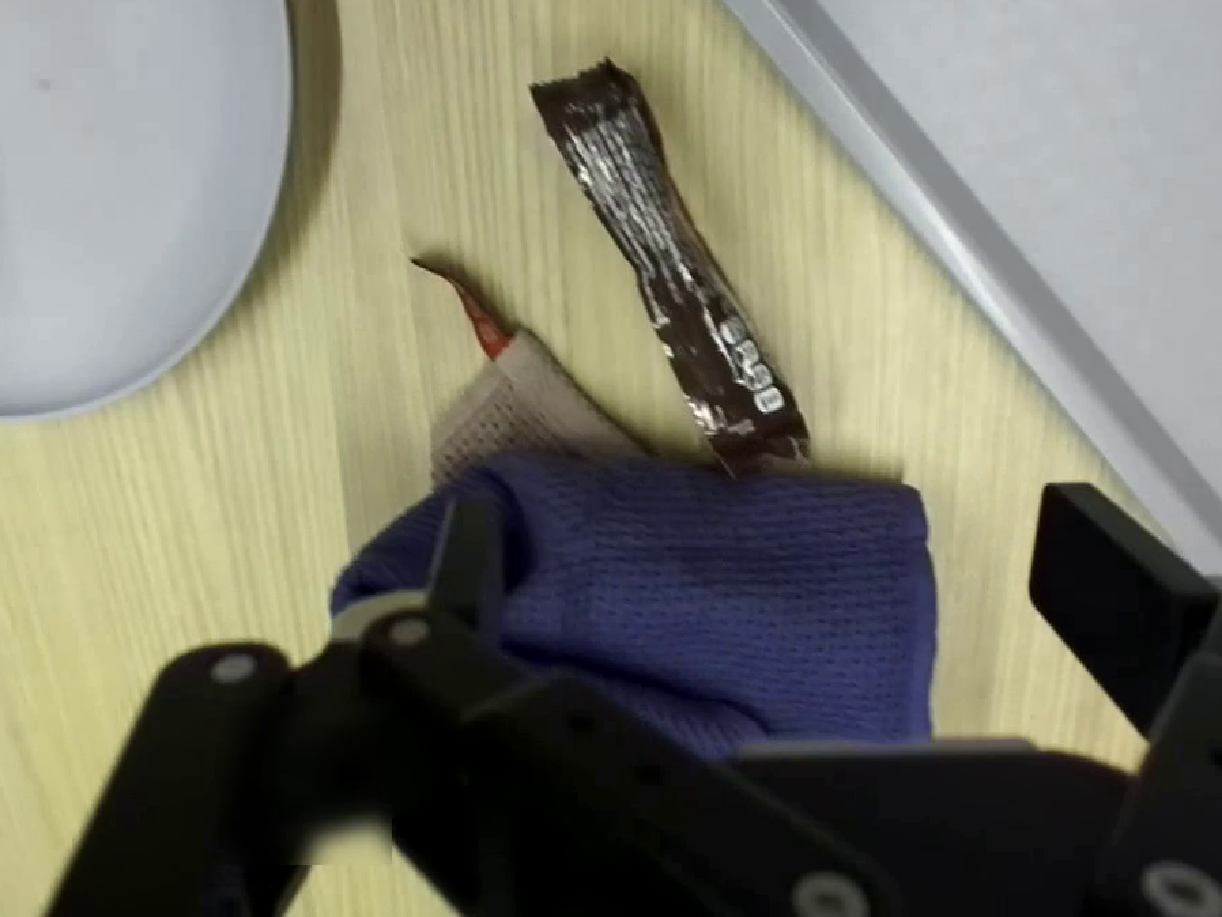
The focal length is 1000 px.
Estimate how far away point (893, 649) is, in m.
0.31
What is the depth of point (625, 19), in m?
0.30
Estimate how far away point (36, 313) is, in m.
0.36
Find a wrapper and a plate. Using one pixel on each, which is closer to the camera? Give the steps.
Wrapper: at (672, 271), depth ≈ 29.3 cm
Plate: at (98, 237), depth ≈ 34.5 cm
Comparison: 29.3 < 34.5
Closer: wrapper
